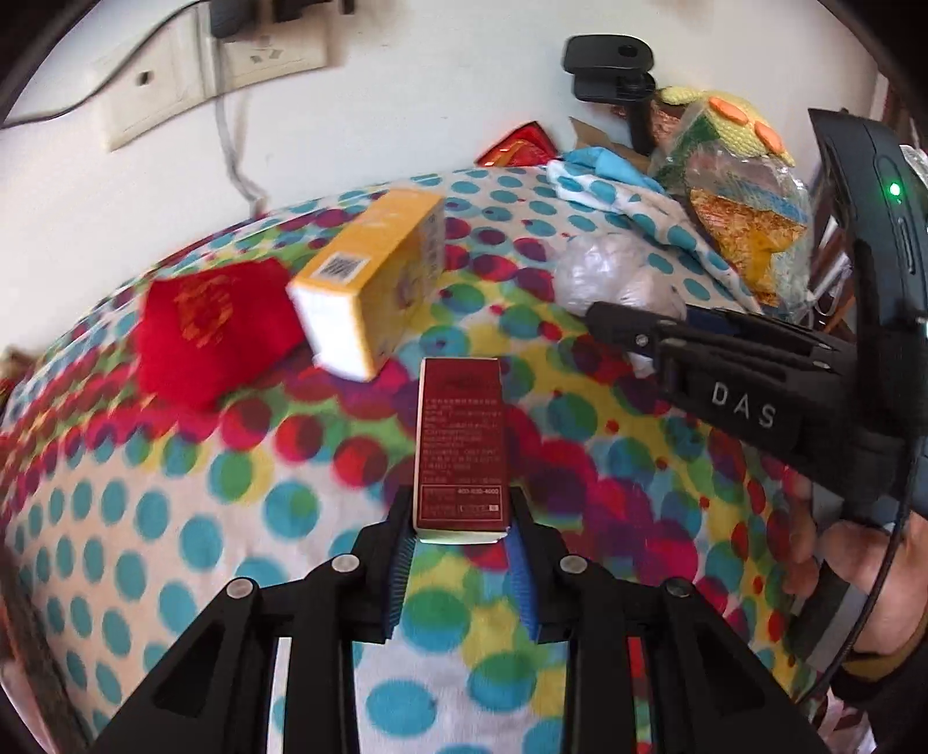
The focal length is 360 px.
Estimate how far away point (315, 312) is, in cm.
12.2
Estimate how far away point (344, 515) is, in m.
0.124
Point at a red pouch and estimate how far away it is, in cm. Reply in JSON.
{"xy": [212, 330], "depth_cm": 12.2}
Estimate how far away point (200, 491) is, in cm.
12.1
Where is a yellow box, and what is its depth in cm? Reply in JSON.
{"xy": [371, 285], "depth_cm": 12.1}
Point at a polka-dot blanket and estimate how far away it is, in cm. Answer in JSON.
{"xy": [173, 522], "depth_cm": 11.2}
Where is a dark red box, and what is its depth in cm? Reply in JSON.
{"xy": [460, 443], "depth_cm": 10.9}
